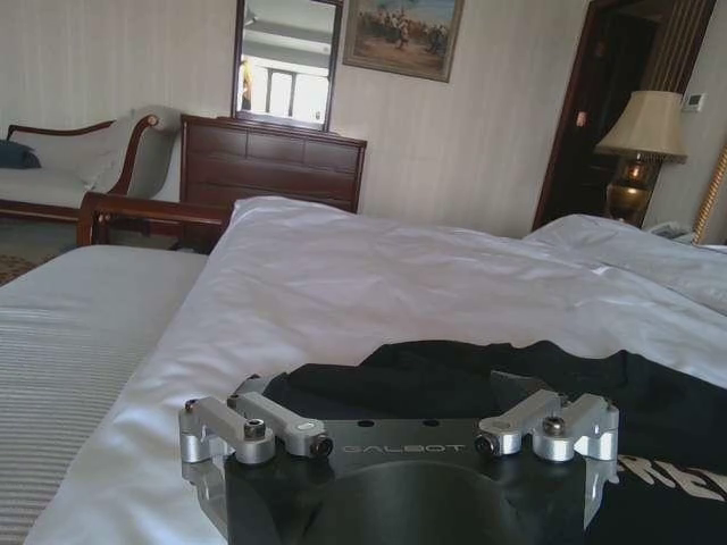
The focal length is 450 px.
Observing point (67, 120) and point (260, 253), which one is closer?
point (260, 253)

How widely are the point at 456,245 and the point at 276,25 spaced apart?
8.330ft

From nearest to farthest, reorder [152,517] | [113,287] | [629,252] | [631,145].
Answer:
[152,517] < [113,287] < [629,252] < [631,145]

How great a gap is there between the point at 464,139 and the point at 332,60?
3.763ft

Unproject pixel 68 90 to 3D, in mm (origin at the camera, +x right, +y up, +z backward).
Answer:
(-2006, 1275, -2997)

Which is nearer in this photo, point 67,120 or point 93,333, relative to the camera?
point 93,333

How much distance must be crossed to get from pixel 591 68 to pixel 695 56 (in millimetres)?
1064

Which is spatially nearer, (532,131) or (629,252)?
(629,252)

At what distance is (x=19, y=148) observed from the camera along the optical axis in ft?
9.27

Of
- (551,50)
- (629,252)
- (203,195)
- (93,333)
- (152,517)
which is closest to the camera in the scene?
(152,517)

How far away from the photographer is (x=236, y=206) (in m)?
1.52

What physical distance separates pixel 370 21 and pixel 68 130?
2225 millimetres

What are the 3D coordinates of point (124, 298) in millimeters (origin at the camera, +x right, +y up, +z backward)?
(-546, -43, -1007)

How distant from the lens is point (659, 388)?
55.9cm

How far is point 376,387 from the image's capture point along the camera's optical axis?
16.92 inches

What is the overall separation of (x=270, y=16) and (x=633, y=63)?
8.531 feet

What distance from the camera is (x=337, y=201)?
9.927ft

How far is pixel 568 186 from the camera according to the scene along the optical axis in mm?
3548

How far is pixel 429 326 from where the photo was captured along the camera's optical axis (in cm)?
63.1

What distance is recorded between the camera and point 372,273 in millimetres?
826

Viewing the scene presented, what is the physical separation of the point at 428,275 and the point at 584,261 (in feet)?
2.23

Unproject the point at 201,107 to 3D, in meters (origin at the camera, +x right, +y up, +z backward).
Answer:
(-1.158, 1.211, -3.142)

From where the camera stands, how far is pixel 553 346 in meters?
0.58
